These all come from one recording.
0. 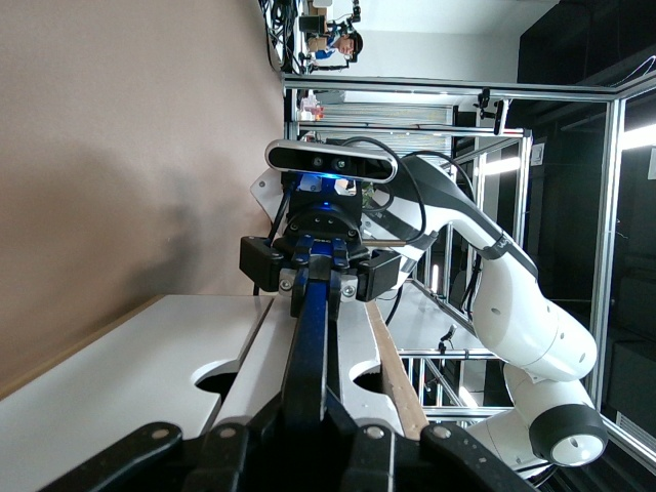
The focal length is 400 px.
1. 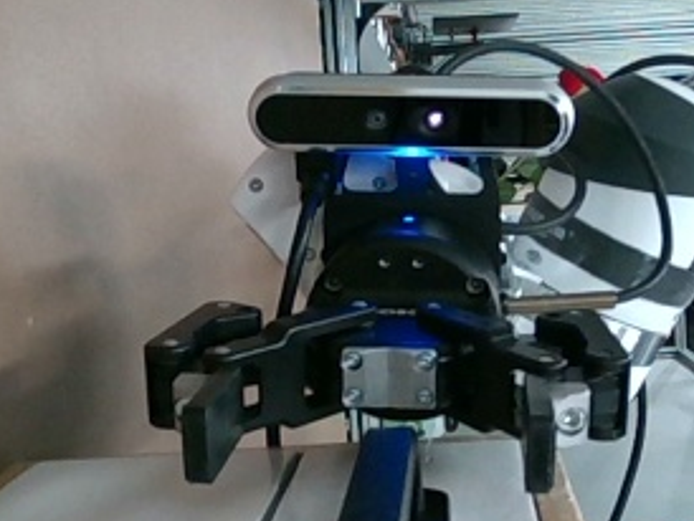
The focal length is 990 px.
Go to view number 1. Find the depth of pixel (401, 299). 32.8 cm.
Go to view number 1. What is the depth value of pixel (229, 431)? 27.8 cm.
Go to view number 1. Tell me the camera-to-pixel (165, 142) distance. 63.4 cm.
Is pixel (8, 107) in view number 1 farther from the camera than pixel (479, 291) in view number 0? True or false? False.
